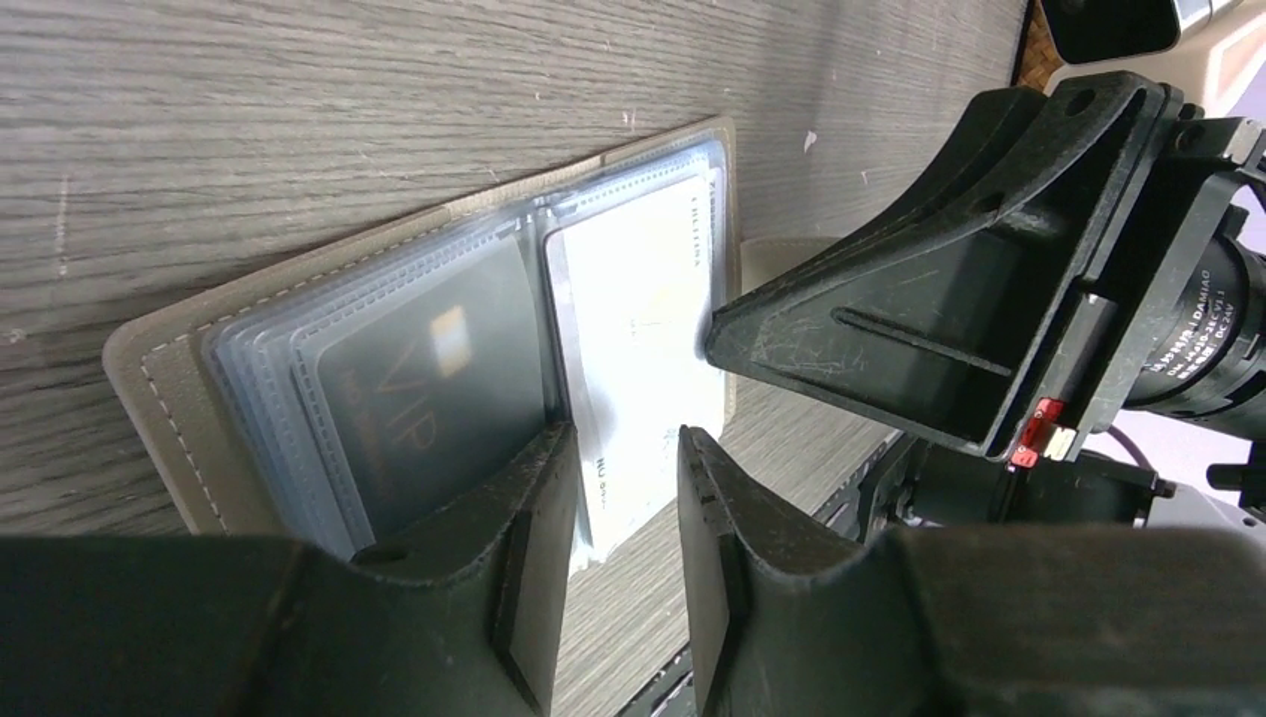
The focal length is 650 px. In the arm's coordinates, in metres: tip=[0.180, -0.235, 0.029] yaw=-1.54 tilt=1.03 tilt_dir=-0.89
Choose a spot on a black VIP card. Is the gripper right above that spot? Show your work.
Black VIP card: at (429, 374)
Spot straight below the gripper: (579, 425)
Offset right in the picture ≈ -0.040 m
Offset up in the picture ≈ 0.024 m
Picture right, in the arm's axes = (cos(yaw), sin(yaw)) = (cos(-1.54), sin(-1.54)) = (0.031, -1.000)
Picture up, in the arm's axes = (-sin(yaw), cos(yaw)) = (1.000, 0.031)
Move = offset right * picture right + offset up * picture up = -0.040 * (0.031, -1.000) + 0.024 * (1.000, 0.031) = (0.023, 0.041) m
Goal = tip + move = (0.180, -0.235) + (0.023, 0.041) = (0.203, -0.194) m
Distance to move = sqrt(0.023^2 + 0.041^2) = 0.047 m
Lined up (within 0.02 m)? 0.047 >= 0.02, so no
